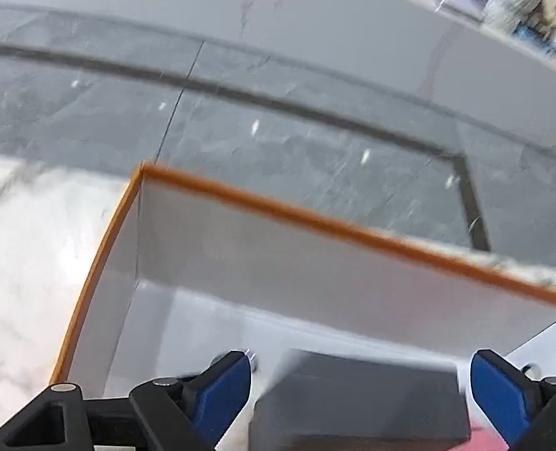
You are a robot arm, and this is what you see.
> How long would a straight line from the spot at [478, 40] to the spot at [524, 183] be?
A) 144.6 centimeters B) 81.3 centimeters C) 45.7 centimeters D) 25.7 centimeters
C
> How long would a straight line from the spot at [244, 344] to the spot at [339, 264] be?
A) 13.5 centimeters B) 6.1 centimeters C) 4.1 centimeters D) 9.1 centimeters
D
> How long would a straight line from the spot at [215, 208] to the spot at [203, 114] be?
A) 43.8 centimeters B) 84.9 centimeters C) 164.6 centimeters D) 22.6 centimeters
B
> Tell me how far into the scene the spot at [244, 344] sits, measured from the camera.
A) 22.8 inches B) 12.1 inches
B
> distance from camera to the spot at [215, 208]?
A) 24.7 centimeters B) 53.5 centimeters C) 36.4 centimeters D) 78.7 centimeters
A
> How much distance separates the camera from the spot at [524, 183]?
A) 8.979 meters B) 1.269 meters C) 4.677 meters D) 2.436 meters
B
